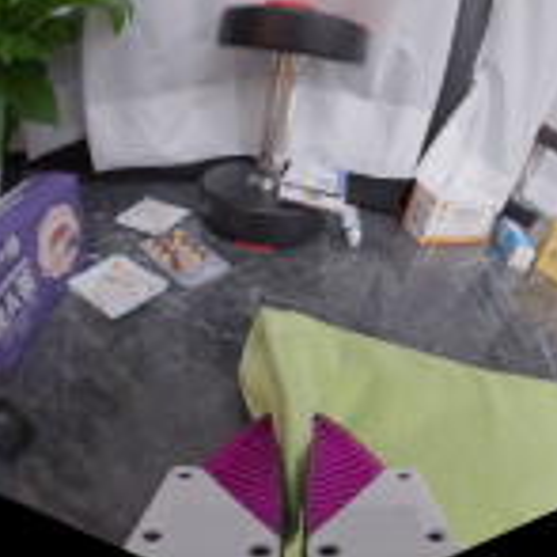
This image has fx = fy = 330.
Operator: Which of the surface at (x=479, y=361) and the surface at (x=536, y=198) is at the front, depth-wise?
a: the surface at (x=479, y=361)
b: the surface at (x=536, y=198)
Robot: a
Operator: Need the camera-distance difference: the surface at (x=81, y=339) minus the surface at (x=373, y=509).
a: 170.4 centimeters
b: 16.2 centimeters
c: 35.5 centimeters
d: 77.8 centimeters
Robot: b
Operator: Length of the straight line joining the surface at (x=301, y=270) and the surface at (x=479, y=361)?
a: 30.7 centimeters
b: 9.8 centimeters
c: 21.0 centimeters
d: 14.3 centimeters
Robot: c
Operator: What distance separates the surface at (x=373, y=509) from the surface at (x=107, y=142)?
a: 13.3 centimeters
b: 24.7 centimeters
c: 85.7 centimeters
d: 46.0 centimeters
Robot: d
Operator: What depth would a depth sensor at the camera report for the surface at (x=301, y=270)?
a: 72.8 centimeters
b: 35.1 centimeters
Robot: b
Operator: Length of the straight line joining the surface at (x=81, y=339) and the surface at (x=198, y=92)?
a: 54.8 centimeters
b: 33.2 centimeters
Robot: b
Operator: What's the z-distance of the surface at (x=107, y=142) from the camera?
a: 70.5 centimeters
b: 36.9 centimeters
c: 134.6 centimeters
Robot: b
